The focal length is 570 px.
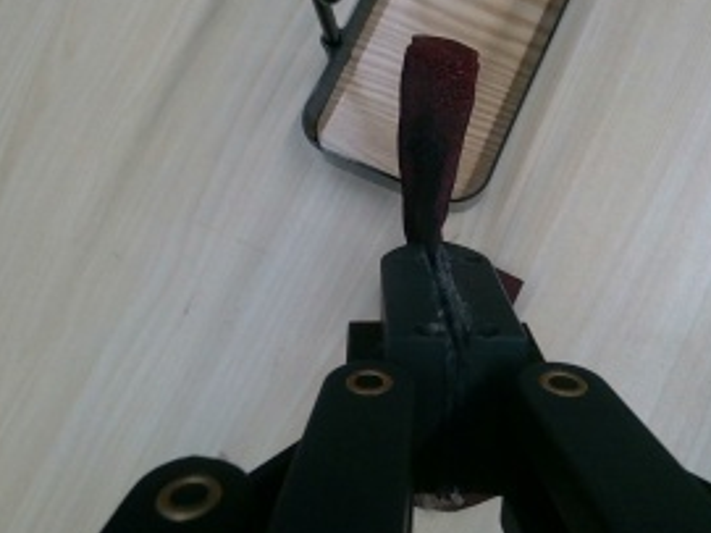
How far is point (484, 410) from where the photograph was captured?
8.3cm

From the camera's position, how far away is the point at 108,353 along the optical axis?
319mm

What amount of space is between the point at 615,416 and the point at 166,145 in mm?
307

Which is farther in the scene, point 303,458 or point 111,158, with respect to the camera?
point 111,158

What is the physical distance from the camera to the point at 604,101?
0.950ft

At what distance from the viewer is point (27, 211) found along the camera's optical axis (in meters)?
0.338

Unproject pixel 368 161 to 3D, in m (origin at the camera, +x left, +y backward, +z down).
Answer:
(-0.007, -0.295, -0.055)

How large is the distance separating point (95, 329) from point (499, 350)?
29.2 centimetres

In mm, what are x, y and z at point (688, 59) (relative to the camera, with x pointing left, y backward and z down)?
(-173, -285, -108)

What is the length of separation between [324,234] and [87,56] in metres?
0.182

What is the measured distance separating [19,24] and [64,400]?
0.228 meters

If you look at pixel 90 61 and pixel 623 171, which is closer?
pixel 623 171

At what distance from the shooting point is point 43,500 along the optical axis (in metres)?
0.317

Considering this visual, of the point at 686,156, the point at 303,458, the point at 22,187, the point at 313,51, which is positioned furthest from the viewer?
the point at 22,187

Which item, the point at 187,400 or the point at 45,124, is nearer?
the point at 187,400

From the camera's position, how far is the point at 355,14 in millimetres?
299

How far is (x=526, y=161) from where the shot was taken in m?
0.293

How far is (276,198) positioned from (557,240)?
0.493 ft

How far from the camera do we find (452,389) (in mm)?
83

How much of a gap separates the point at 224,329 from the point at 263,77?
14.2cm

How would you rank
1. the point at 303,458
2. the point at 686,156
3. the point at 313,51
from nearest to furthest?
the point at 303,458, the point at 686,156, the point at 313,51

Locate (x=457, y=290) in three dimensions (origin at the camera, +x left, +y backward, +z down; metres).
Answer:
(-0.018, -0.098, 0.004)

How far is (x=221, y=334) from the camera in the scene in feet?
1.017
